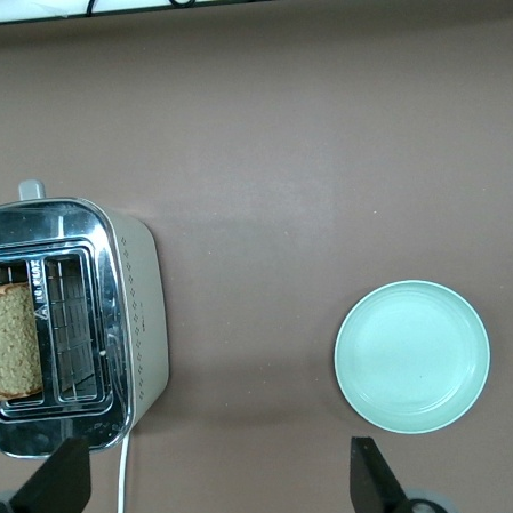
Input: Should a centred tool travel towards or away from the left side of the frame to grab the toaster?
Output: towards
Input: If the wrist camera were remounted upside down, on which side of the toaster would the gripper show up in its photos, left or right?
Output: left
